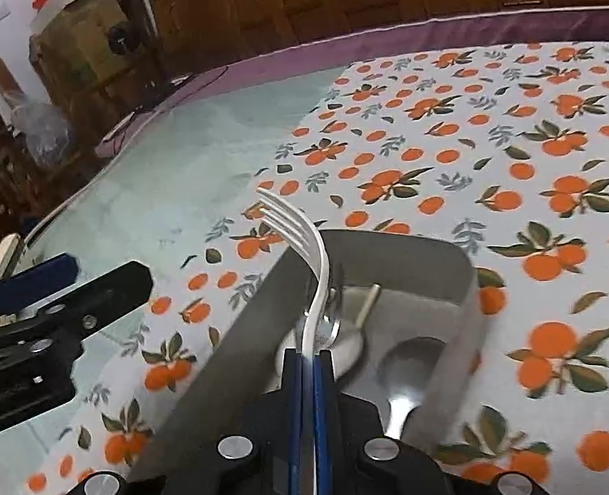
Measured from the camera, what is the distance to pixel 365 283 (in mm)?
282

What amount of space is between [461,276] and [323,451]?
0.163 m

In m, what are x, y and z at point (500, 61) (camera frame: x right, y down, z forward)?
(0.247, -0.236, 0.462)

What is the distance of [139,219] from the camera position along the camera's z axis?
22.07 inches

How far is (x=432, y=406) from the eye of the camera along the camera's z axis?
167 millimetres

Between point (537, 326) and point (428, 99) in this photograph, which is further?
point (428, 99)

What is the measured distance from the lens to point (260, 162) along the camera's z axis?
1.679 ft

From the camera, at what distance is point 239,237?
406 millimetres

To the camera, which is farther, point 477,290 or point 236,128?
point 236,128

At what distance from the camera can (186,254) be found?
42.5 centimetres

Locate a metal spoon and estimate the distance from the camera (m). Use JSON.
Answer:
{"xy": [410, 360], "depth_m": 0.229}

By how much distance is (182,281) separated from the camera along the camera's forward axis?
39.1 centimetres

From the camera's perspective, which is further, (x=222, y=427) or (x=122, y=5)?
(x=122, y=5)

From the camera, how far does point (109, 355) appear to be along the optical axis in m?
0.367

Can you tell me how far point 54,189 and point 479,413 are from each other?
1782 millimetres

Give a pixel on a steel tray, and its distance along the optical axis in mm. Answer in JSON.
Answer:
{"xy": [227, 367], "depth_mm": 235}

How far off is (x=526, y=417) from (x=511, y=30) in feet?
2.994

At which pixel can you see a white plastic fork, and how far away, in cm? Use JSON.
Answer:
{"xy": [303, 243], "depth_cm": 16.6}

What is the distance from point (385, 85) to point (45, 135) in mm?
1662

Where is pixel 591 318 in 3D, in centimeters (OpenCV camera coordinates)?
(16.3, 3.9, 19.9)
